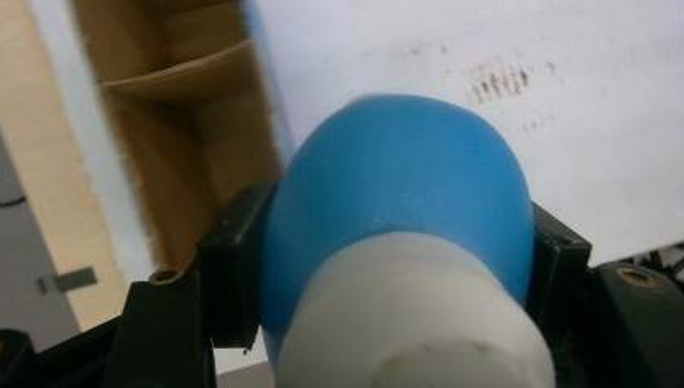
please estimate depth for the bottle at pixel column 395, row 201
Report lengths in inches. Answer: 2.9 inches.
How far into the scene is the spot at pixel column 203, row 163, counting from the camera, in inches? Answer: 14.3 inches.
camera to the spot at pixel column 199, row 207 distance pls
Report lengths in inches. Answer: 12.8 inches.
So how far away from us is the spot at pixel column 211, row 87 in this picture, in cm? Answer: 29.4 centimeters.
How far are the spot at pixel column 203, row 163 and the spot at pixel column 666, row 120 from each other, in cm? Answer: 52.1 centimeters.
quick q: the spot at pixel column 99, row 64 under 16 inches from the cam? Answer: Yes.
